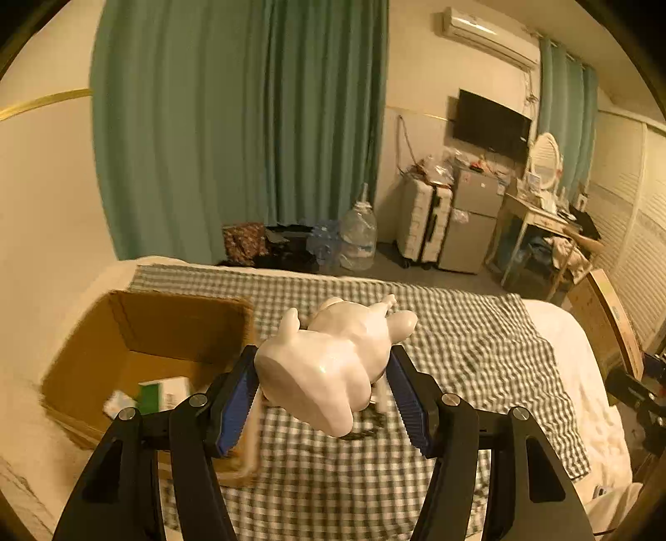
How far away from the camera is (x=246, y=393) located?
0.282 ft

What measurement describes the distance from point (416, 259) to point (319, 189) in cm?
96.8

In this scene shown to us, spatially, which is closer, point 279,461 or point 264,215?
point 279,461

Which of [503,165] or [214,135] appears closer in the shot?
[214,135]

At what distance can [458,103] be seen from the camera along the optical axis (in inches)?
53.51

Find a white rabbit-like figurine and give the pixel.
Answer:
[329,362]

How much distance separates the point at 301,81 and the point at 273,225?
4.198 ft

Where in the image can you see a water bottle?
(358, 237)

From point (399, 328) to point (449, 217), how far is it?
175.9 cm

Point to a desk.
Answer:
(541, 225)

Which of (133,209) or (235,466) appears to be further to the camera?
(133,209)

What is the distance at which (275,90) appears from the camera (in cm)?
155.1

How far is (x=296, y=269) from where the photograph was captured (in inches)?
64.94

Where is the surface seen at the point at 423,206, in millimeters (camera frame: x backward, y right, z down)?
(-1544, 664, -520)

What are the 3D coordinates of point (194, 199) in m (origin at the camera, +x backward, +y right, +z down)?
(-1.062, -0.609, -0.408)

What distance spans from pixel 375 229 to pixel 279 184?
92.2 cm

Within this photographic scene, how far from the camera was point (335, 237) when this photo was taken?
1.706m

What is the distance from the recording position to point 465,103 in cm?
133.4

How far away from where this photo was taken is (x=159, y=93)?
60.7 centimetres

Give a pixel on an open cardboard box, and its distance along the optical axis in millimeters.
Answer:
(137, 333), 356 millimeters

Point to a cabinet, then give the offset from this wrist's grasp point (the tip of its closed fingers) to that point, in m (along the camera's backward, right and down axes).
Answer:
(470, 217), offset (-1.399, 1.033, -0.509)

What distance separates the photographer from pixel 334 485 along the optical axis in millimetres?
263
